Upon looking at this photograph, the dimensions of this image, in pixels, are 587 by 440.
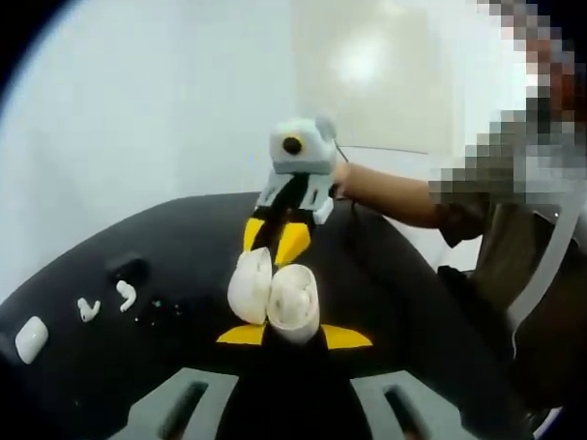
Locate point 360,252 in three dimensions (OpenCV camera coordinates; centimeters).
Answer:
(7.8, 3.8, 22.8)

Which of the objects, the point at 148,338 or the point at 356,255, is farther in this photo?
the point at 356,255

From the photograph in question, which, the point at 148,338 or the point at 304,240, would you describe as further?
the point at 304,240

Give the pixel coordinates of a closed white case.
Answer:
[31, 338]

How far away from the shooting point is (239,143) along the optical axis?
25.44 inches

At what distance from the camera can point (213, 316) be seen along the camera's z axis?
0.133 metres

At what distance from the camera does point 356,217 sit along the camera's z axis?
364 mm

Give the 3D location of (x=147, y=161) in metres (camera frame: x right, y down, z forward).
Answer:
(-0.492, -0.203, 0.545)

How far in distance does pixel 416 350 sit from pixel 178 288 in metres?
0.201

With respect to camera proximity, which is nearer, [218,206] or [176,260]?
[176,260]

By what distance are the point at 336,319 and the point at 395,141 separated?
2.126ft

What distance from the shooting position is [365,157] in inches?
24.51

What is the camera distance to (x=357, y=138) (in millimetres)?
607

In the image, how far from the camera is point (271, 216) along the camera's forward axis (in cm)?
23.2

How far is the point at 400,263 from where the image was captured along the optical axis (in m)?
0.195

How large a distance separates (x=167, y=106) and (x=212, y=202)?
44.9 cm

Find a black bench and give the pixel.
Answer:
(405, 311)

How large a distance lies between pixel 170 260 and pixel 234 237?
0.328 ft

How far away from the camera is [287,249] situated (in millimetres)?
189
